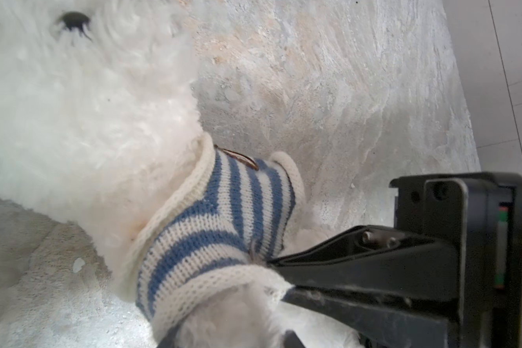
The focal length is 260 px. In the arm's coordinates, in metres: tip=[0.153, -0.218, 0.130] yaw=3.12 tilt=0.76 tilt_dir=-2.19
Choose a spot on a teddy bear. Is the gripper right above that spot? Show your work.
Teddy bear: at (28, 87)
Spot straight below the gripper: (226, 347)
Error right in the image ≈ -0.069 m
Error up in the image ≈ 0.089 m
Image right, in the arm's axes = (cos(yaw), sin(yaw)) = (cos(3.12), sin(3.12)) = (-1.000, 0.022)
Image up, in the arm's axes = (-sin(yaw), cos(yaw)) = (-0.022, -1.000)
Move = error right · image right + error up · image up = -0.069 · (-1.000, 0.022) + 0.089 · (-0.022, -1.000) = (0.067, -0.091) m
Goal = tip + move = (0.153, -0.218) + (0.067, -0.091) = (0.220, -0.309) m
Length of the move = √(0.067² + (-0.091)²) = 0.113 m
Lined up (within 0.02 m)? 0.113 ≥ 0.02, so no
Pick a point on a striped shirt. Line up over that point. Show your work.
Striped shirt: at (211, 225)
Spot straight below the gripper: (226, 347)
Error right in the image ≈ 0.001 m
Error up in the image ≈ 0.041 m
Image right, in the arm's axes = (cos(yaw), sin(yaw)) = (cos(3.12), sin(3.12)) = (-1.000, 0.022)
Image up, in the arm's axes = (-sin(yaw), cos(yaw)) = (-0.022, -1.000)
Move = error right · image right + error up · image up = 0.001 · (-1.000, 0.022) + 0.041 · (-0.022, -1.000) = (-0.002, -0.041) m
Goal = tip + move = (0.153, -0.218) + (-0.002, -0.041) = (0.151, -0.259) m
Length of the move = √((-0.002)² + (-0.041)²) = 0.041 m
Lined up before the move (within 0.02 m)? 0.041 ≥ 0.02, so no
